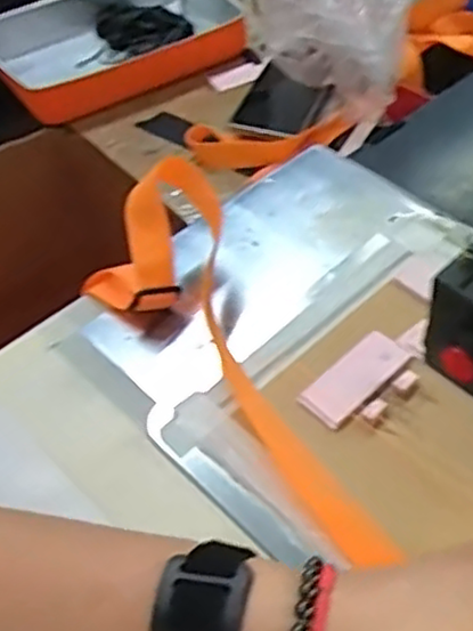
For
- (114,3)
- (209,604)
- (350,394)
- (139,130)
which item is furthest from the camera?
(114,3)

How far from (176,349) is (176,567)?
0.622 feet

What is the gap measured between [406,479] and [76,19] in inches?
28.54

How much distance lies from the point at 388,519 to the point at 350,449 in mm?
44

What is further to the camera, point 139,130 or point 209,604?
point 139,130

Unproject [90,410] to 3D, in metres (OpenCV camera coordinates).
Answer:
(-0.081, 0.054, 0.453)

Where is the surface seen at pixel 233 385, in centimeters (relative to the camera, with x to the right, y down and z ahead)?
(0.0, 4.1, 45.5)

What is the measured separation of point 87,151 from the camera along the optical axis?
2.670ft

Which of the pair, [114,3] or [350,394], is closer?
[350,394]

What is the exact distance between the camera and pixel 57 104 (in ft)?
2.630

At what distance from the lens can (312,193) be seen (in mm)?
555

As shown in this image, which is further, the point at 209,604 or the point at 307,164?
the point at 307,164

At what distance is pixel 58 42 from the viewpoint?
0.912 metres

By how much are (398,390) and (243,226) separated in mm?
175

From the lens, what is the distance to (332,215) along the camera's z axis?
0.538m

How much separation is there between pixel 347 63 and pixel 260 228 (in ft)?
1.032

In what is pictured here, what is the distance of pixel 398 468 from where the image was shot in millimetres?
413

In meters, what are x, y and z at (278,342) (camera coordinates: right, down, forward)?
(0.028, 0.017, 0.473)

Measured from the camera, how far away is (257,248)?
528mm

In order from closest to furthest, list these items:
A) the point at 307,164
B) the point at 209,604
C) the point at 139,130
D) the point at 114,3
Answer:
the point at 209,604 → the point at 307,164 → the point at 139,130 → the point at 114,3

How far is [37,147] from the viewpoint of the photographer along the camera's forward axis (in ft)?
2.625

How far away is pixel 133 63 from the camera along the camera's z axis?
0.810 metres

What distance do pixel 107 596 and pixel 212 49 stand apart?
66.4 centimetres
